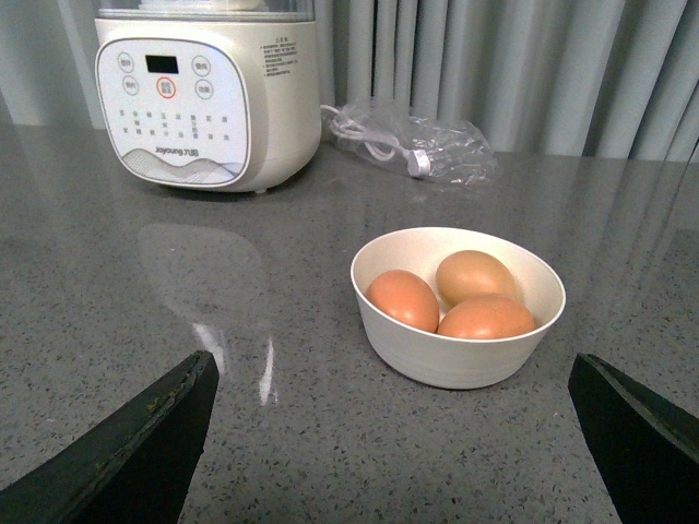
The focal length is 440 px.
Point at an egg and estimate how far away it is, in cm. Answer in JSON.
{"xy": [397, 292], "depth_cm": 24.3}
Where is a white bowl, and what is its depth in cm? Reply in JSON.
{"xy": [438, 360], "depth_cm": 21.3}
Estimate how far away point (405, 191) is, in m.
0.492
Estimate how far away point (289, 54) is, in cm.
40.9
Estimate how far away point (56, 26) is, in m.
0.650
